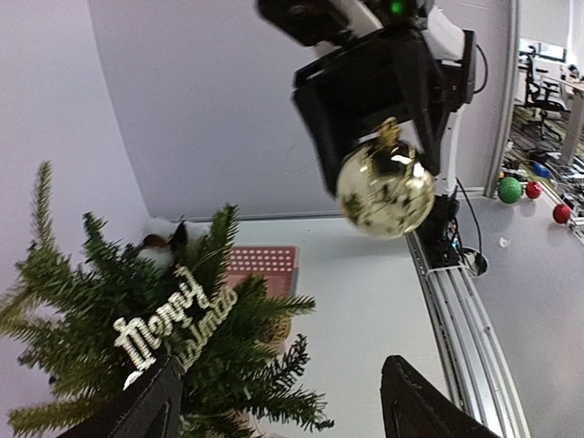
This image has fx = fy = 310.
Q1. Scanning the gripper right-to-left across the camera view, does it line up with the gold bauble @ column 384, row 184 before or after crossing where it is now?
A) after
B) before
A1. B)

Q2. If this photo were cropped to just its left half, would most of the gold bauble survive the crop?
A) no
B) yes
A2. A)

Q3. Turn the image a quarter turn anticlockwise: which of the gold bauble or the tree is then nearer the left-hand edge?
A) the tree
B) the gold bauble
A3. B)

